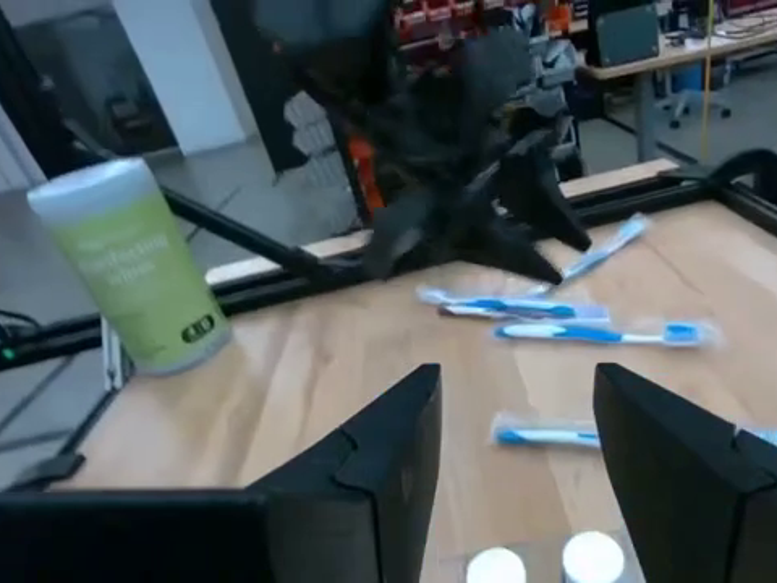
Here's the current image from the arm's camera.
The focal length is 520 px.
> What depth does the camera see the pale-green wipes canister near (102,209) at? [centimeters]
Approx. 47.6 centimeters.
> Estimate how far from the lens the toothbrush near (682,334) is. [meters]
Approx. 0.433 meters.
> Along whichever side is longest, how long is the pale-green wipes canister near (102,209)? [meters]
Approx. 0.219 meters.
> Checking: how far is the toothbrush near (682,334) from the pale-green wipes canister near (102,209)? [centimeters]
Approx. 52.9 centimeters.
